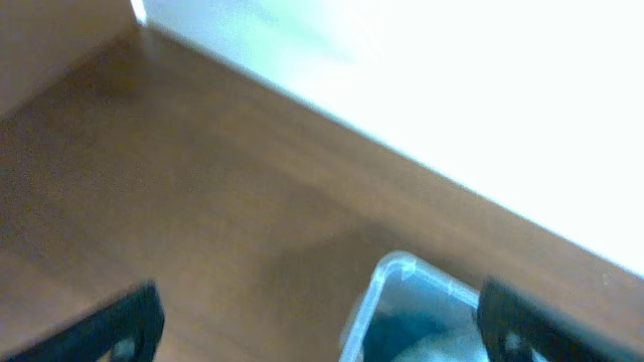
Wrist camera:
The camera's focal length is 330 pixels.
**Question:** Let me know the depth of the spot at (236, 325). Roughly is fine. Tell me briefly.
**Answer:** Approximately 0.40 metres.

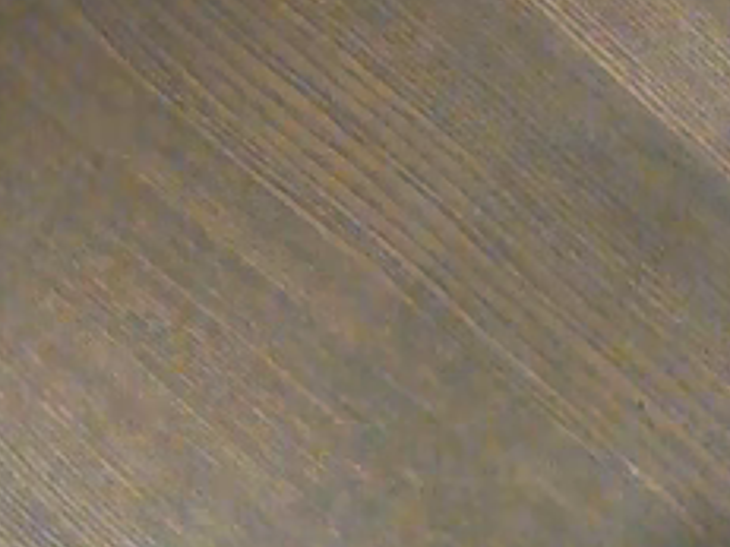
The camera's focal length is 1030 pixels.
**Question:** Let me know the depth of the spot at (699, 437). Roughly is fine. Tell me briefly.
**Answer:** Approximately 0.35 metres.

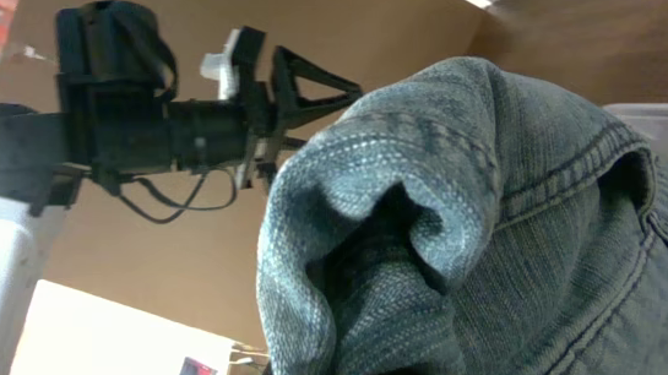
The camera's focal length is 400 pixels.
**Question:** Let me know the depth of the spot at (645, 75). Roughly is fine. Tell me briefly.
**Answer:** Approximately 0.38 metres.

